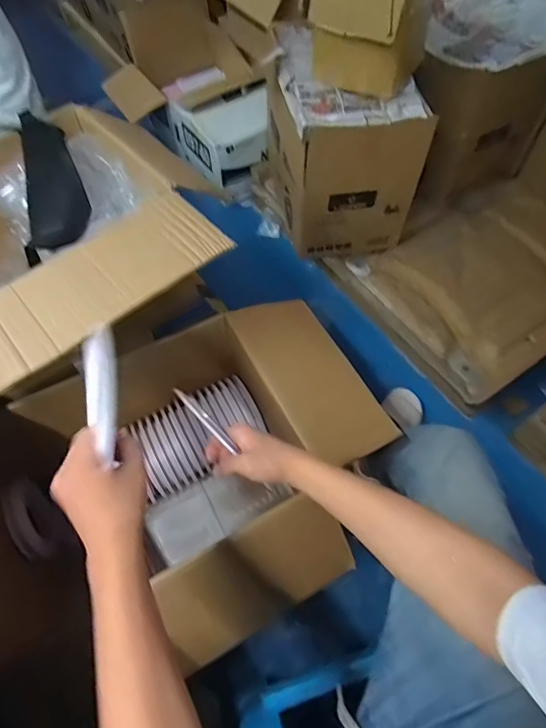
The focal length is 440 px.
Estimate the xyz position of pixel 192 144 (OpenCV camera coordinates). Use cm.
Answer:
(-30.5, -83.2, 167.1)

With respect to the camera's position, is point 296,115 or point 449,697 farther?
point 296,115

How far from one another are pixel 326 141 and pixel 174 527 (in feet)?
3.32

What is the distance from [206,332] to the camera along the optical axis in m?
0.96

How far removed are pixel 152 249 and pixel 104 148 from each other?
1.355ft

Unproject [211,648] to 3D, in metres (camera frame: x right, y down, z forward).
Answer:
(-0.105, 0.487, 0.757)

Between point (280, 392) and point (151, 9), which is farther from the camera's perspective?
point (151, 9)

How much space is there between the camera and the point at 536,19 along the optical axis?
4.152 ft

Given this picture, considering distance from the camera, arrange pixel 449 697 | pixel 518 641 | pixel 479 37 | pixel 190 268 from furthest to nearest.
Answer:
pixel 479 37
pixel 190 268
pixel 449 697
pixel 518 641

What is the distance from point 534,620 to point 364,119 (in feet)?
3.44

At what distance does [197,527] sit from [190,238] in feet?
2.37

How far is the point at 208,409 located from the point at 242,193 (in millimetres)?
943

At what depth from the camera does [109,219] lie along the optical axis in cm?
85.1

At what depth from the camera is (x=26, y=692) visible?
0.78 m

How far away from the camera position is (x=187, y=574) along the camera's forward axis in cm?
69.6

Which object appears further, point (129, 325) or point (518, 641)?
point (129, 325)

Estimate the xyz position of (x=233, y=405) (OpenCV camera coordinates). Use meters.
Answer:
(-0.095, 0.100, 1.064)

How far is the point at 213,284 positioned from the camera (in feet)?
5.10

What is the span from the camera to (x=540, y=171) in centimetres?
148.8

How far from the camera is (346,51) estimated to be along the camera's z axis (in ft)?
3.40

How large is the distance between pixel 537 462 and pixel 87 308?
111.8 centimetres

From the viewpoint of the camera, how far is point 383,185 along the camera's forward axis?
120.7cm

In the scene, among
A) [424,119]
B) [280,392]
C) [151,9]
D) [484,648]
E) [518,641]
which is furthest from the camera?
[151,9]
